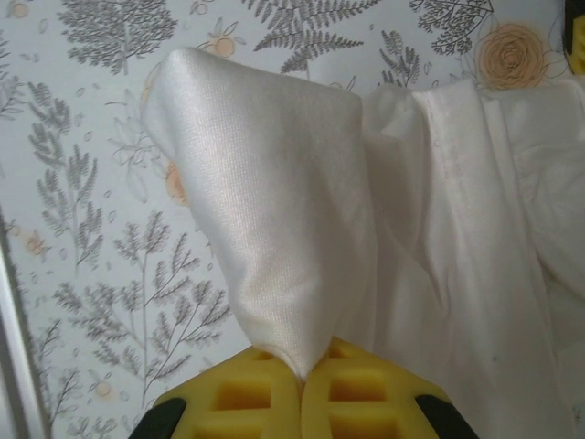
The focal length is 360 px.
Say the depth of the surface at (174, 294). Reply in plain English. 21.3 cm.
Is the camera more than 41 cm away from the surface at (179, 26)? Nope
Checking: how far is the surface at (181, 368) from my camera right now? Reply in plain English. About 21.7 cm from the camera.
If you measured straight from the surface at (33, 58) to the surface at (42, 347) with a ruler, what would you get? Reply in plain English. They're about 16.9 cm apart.
